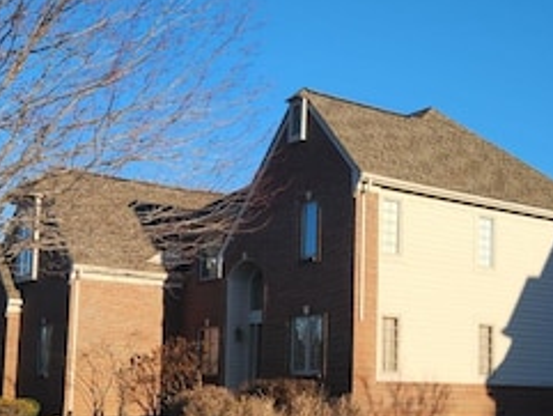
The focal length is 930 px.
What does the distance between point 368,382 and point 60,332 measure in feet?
40.0

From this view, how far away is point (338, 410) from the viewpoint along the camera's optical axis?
812 inches

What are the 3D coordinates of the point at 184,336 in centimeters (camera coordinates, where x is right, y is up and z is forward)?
(-289, -412, 2999)

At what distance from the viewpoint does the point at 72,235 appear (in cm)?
1171

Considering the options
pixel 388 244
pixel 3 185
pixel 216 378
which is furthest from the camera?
pixel 216 378

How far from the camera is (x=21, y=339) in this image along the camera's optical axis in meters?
33.5

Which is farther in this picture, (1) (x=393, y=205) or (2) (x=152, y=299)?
(2) (x=152, y=299)

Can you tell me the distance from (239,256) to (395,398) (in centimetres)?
724

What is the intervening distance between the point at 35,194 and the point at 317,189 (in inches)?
590

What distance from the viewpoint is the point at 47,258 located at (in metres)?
31.7

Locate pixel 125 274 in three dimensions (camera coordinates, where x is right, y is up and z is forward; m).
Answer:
(-4.76, -2.15, 30.34)

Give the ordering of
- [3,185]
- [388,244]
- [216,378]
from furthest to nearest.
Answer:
[216,378] → [388,244] → [3,185]

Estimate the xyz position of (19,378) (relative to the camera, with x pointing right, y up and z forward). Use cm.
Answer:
(-880, -591, 3310)

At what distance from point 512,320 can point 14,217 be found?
17.5 m

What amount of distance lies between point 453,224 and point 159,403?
450 inches

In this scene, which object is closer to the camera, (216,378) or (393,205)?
(393,205)

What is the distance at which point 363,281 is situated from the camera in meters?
22.4

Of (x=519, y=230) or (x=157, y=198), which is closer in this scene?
(x=519, y=230)

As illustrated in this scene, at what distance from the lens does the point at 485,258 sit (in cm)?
2479

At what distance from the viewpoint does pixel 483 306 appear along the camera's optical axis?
2442cm

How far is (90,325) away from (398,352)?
10971mm

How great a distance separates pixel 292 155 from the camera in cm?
2584

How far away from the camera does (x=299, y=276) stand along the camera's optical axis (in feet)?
81.5
